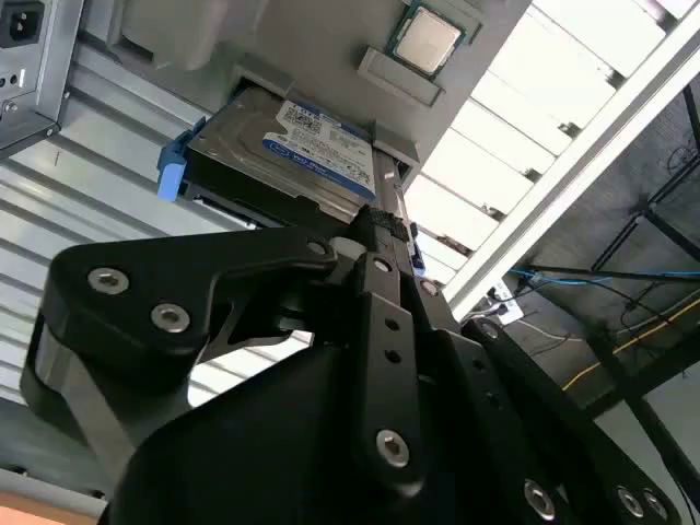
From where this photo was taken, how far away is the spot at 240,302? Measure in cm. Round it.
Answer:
It's roughly 10 centimetres from the lens.
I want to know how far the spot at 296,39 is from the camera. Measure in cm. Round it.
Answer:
Roughly 27 centimetres.
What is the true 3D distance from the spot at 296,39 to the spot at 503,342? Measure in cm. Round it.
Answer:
They're about 24 centimetres apart.
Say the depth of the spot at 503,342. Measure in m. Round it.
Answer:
That's 0.11 metres.
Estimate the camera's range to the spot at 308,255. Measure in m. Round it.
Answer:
Maybe 0.11 metres.
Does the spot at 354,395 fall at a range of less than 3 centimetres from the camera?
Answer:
No
